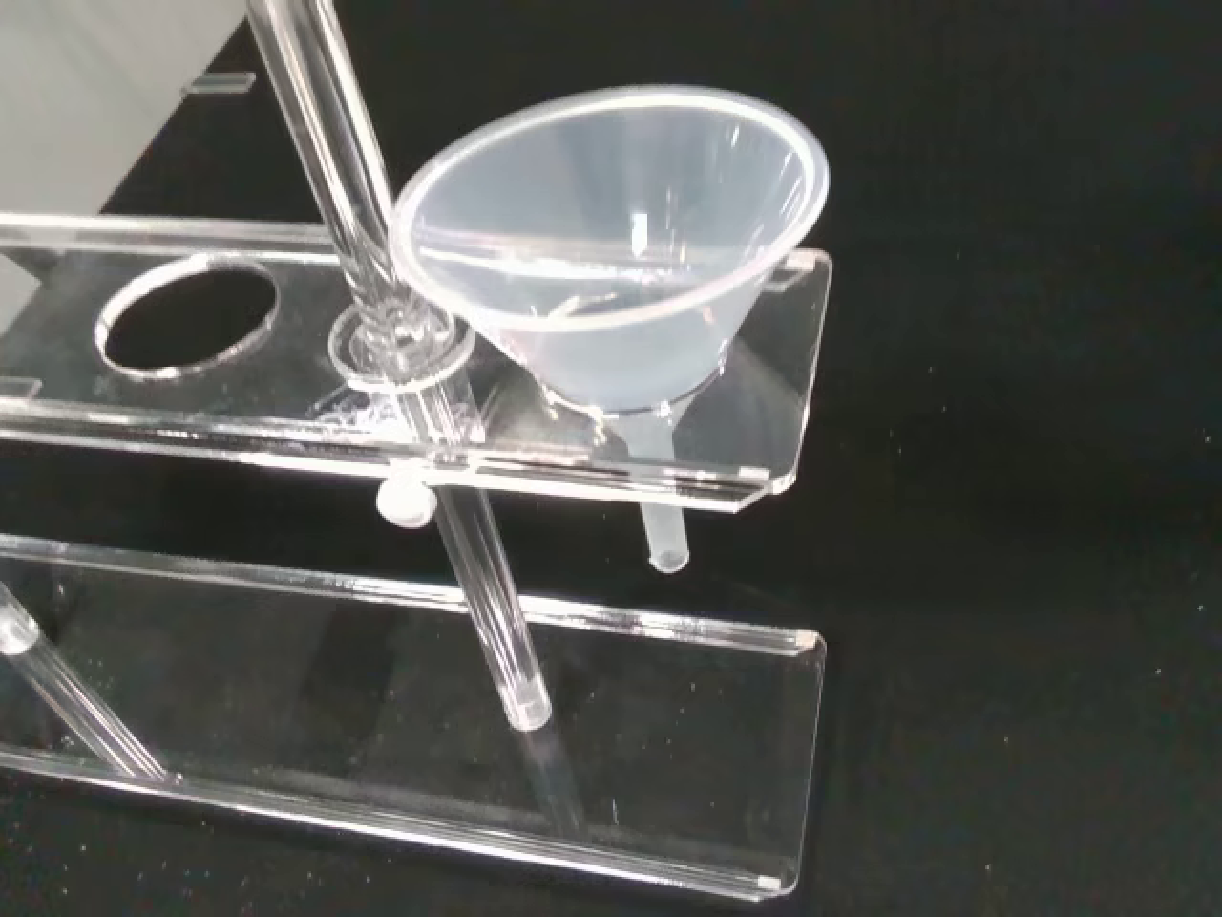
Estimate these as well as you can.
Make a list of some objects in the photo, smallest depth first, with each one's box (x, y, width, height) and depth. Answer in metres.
1. translucent plastic funnel: [391, 86, 438, 325], 0.261 m
2. clear acrylic funnel stand: [0, 0, 831, 900], 0.406 m

